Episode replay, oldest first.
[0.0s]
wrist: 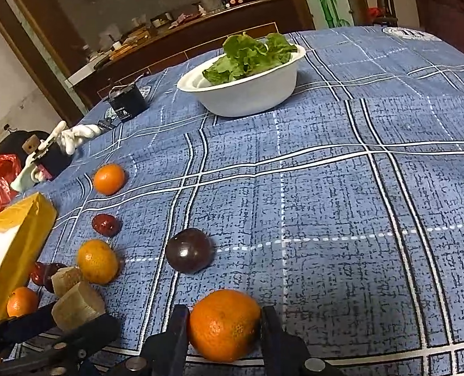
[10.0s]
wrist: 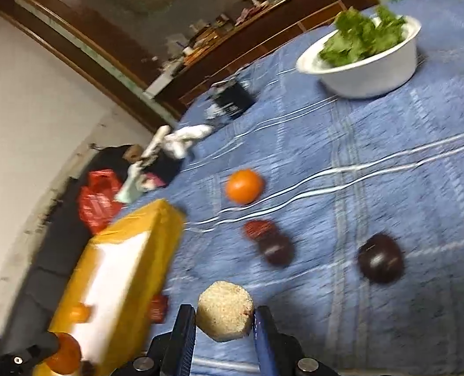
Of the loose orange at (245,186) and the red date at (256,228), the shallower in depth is the red date.
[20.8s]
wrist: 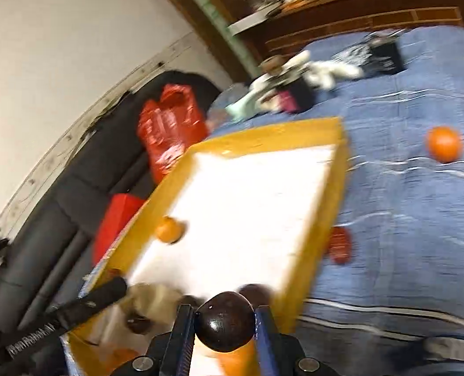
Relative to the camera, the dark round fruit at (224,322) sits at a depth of 10.2 centimeters.
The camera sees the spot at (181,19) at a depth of 162.9 centimeters.
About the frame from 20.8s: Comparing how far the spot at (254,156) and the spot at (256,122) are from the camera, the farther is the spot at (256,122).
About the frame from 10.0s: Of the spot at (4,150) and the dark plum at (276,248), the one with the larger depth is the spot at (4,150).
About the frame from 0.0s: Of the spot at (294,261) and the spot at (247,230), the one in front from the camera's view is the spot at (294,261).
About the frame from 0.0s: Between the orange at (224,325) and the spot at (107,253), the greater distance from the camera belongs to the spot at (107,253).
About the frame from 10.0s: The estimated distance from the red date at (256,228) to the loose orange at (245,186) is 5.6 centimeters.
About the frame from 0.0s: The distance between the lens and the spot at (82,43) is 129.3 centimeters.
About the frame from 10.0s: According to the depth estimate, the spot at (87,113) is 163.8 centimeters from the camera.
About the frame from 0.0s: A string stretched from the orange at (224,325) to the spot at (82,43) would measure 178.3 centimeters.
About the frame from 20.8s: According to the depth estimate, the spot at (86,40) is 121.2 centimeters from the camera.
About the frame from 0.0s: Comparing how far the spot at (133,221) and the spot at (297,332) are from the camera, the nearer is the spot at (297,332).
